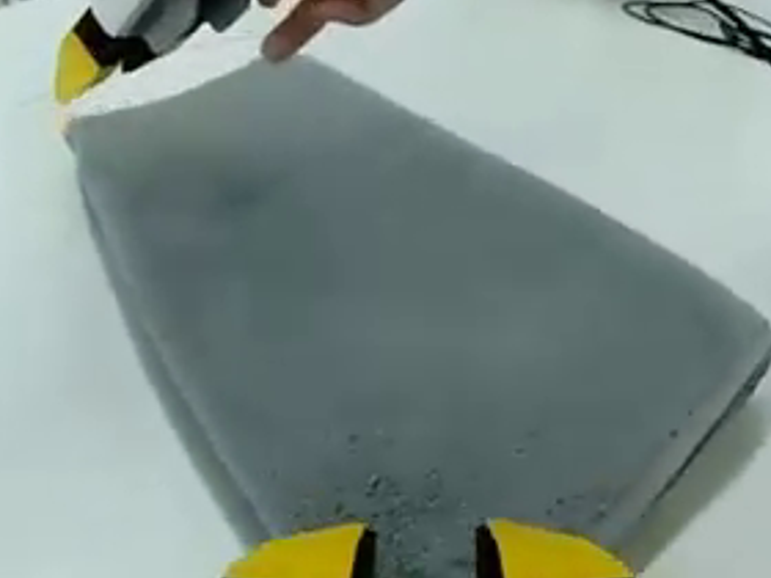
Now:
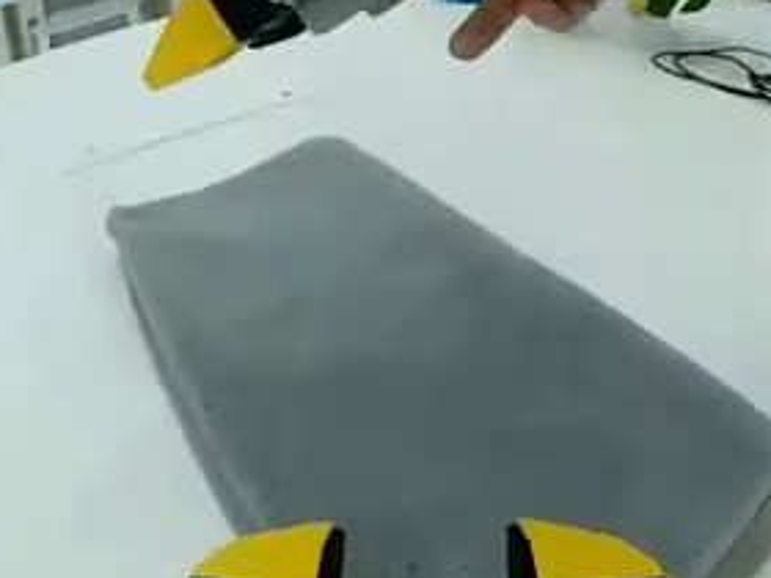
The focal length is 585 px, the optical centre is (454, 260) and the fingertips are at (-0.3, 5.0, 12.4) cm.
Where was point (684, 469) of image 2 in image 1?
[656, 359]
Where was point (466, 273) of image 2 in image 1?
[432, 171]
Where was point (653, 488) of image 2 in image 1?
[624, 381]
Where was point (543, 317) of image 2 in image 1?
[511, 212]
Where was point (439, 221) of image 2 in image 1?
[401, 125]
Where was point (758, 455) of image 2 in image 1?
[735, 338]
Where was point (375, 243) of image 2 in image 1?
[338, 146]
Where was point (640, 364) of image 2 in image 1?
[611, 257]
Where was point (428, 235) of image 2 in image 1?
[391, 137]
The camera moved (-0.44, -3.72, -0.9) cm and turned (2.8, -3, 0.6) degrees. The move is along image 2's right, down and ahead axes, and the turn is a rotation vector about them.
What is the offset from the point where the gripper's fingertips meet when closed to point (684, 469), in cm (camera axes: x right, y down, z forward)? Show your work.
In image 1: (656, 359)
Lens distortion: too large to triangulate
Estimated depth ≈ 18.9 cm
Right of the camera ≈ 8.3 cm
Down from the camera ≈ 7.5 cm
Offset = (right, down, depth) - fingertips = (8.3, 7.5, 18.9) - (-0.3, 5.0, 12.4) = (8.6, 2.5, 6.5) cm
Would closing now pinch that exact spot? no
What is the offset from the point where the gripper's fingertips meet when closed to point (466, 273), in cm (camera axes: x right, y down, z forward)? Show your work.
In image 1: (432, 171)
Lens distortion: small
Without the rotation = (432, 171) rotated by (-2.8, 3, -0.6) degrees = (462, 200)
Disparity in y = 200 - 273 = -73 px
Pixels from centre = 200 - 260 = -60 px
Depth = (focal length × move down - pixels from centre × move ahead) / disparity = (585 × (-3.72) - (-60) × (-0.9)) / (-73) = (-2176.2 - 54) / (-73) = -2230.2 / (-73) = 30.6 cm
Right of the camera = (x - centre x) × depth / focal length = (466 - 454) × 30.6 / 585 = 0.6 cm
Down from the camera = (y - centre y) × depth / focal length = (273 - 260) × 30.6 / 585 = 0.7 cm
Offset = (right, down, depth) - fingertips = (0.6, 0.7, 30.6) - (-0.3, 5.0, 12.4) = (0.9, -4.3, 18.2) cm
Would closing now pinch that exact spot? no
